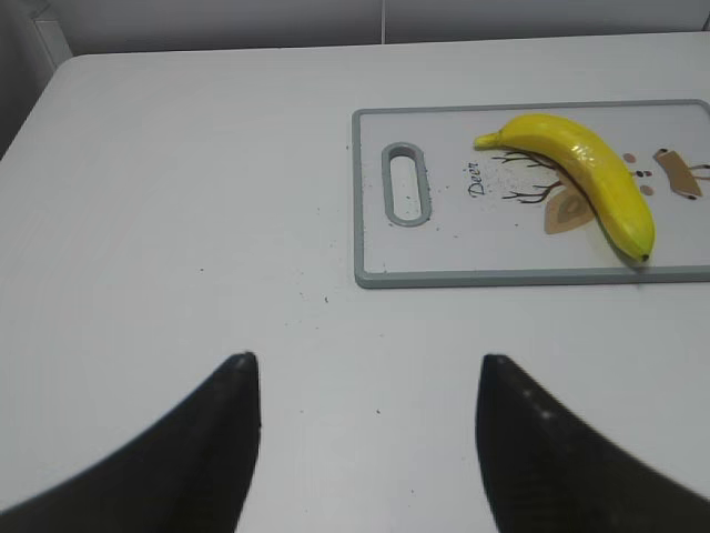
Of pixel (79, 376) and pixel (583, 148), pixel (583, 148) is higher.
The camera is 340 mm above the tabletop.
